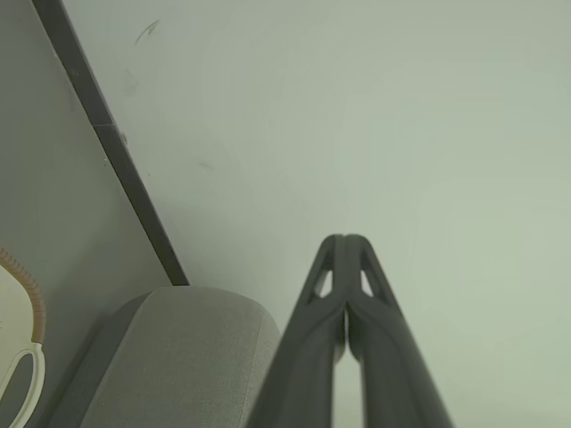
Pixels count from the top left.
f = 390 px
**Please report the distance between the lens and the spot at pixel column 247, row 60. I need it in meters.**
0.707 m.

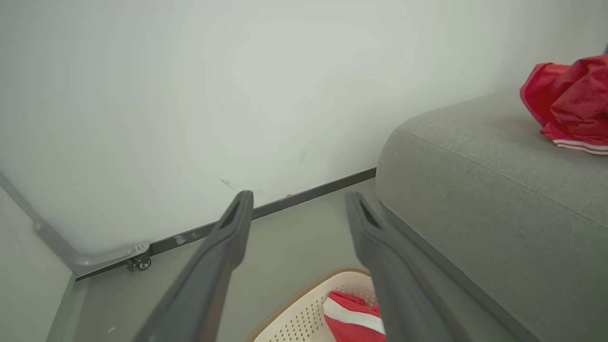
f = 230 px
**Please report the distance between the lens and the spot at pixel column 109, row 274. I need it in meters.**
0.721 m.

